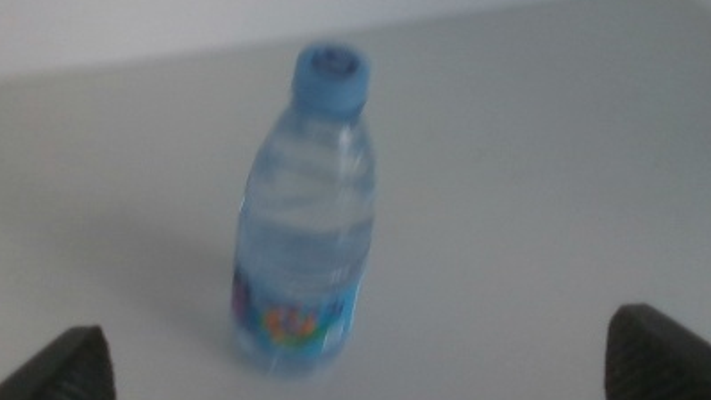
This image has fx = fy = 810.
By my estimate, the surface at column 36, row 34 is 54.3 cm from the camera.
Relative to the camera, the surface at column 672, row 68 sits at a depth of 71.1 cm.
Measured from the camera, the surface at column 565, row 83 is 66.6 cm away.
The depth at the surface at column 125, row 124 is 54.2 cm.
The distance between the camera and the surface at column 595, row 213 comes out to 54.8 cm.
